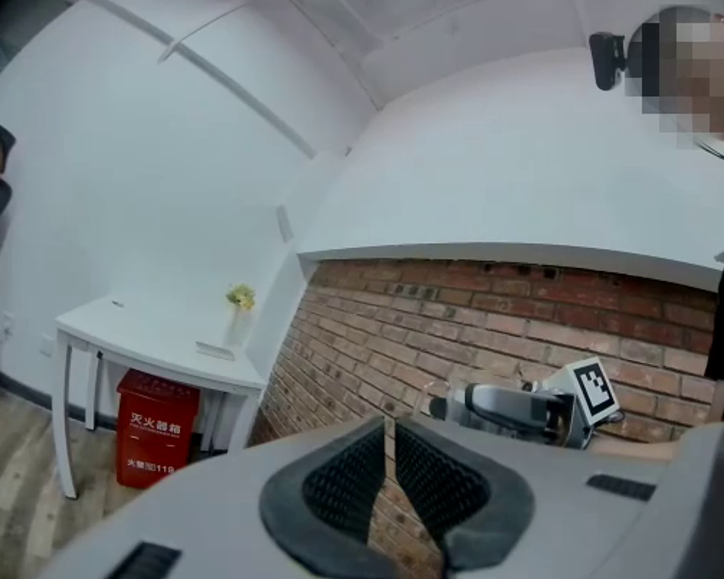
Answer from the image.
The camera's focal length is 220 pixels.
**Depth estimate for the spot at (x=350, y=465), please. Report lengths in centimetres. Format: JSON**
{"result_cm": 7.1}

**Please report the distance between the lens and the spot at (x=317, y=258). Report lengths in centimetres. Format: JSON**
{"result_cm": 128.0}

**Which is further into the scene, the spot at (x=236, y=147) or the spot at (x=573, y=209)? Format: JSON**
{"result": "spot at (x=236, y=147)"}

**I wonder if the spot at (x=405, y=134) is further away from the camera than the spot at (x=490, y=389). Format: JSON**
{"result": true}

